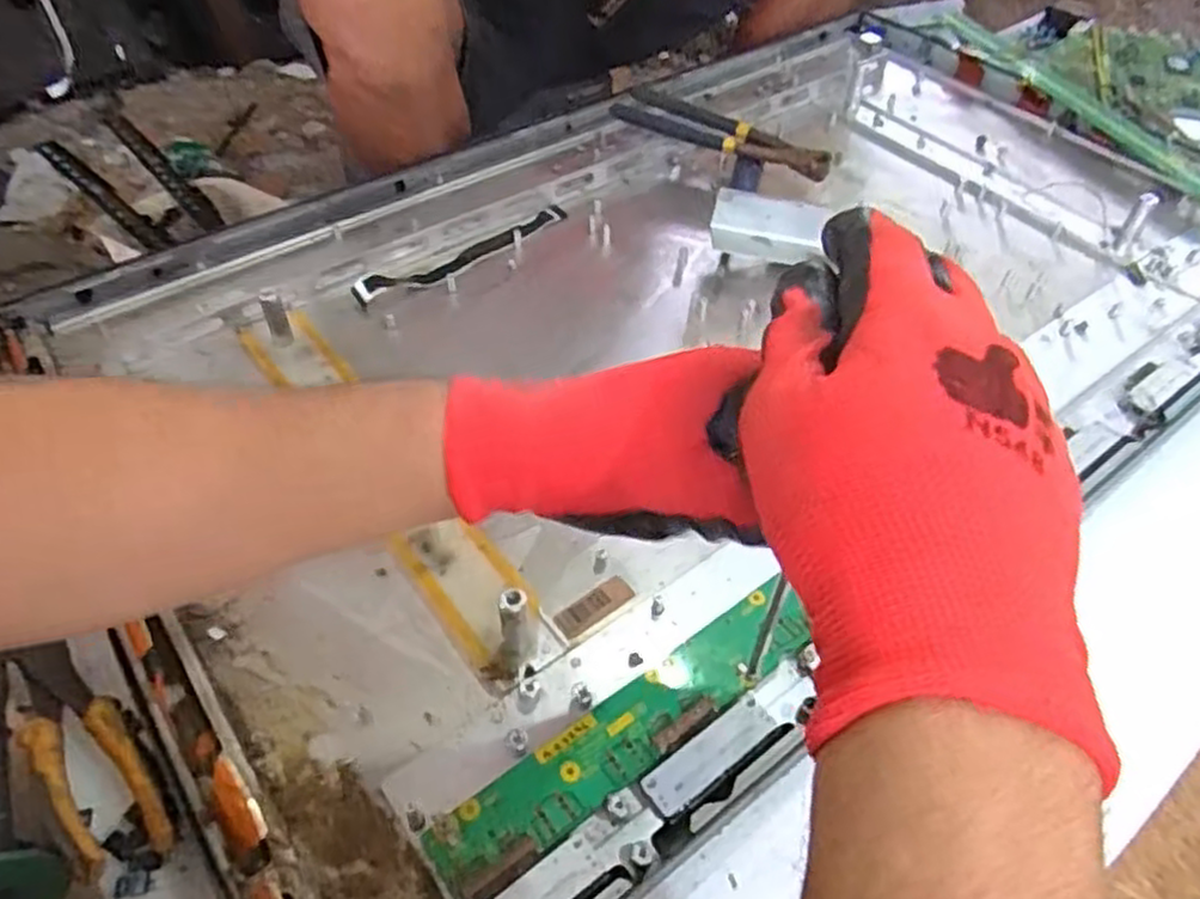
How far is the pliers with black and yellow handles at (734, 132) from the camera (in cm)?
81.7
